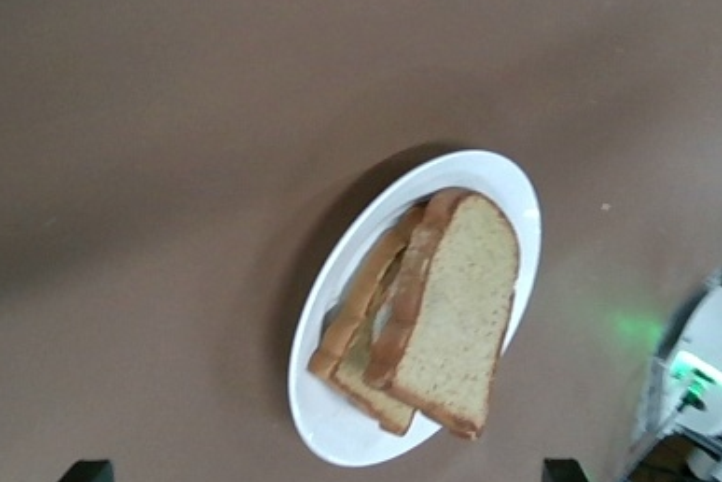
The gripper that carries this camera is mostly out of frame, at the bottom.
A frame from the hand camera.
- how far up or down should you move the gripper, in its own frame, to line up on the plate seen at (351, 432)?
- 117 mm down.
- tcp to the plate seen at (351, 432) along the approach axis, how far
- 302 mm.
